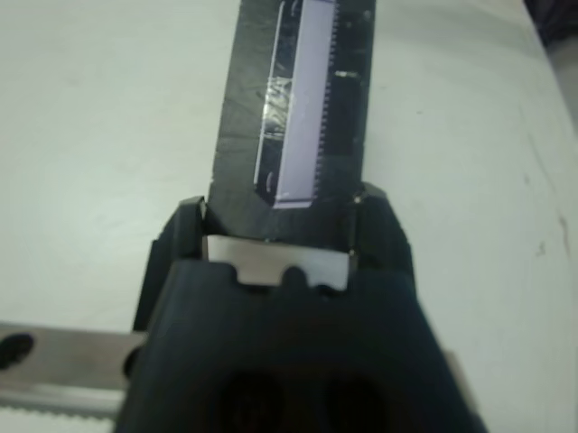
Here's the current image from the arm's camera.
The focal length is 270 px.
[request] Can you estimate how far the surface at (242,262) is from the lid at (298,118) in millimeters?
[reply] Straight line: 82 mm.
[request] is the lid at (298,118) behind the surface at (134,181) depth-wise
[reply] Nope.
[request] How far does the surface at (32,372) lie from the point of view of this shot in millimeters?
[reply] Around 47 mm.
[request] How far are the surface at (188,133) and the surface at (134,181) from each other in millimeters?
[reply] Around 46 mm, point to point.
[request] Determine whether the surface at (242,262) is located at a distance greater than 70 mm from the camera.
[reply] Yep.
